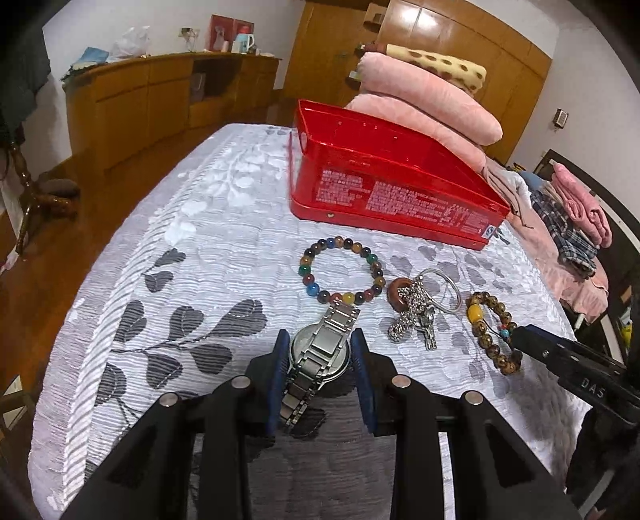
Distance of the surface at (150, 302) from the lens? about 11.7 cm
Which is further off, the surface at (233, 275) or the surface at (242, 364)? the surface at (233, 275)
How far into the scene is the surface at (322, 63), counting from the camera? about 264.6 cm
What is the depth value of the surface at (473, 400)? about 6.2 cm
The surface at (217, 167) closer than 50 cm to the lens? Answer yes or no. yes
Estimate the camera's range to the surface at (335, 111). about 32.0 cm
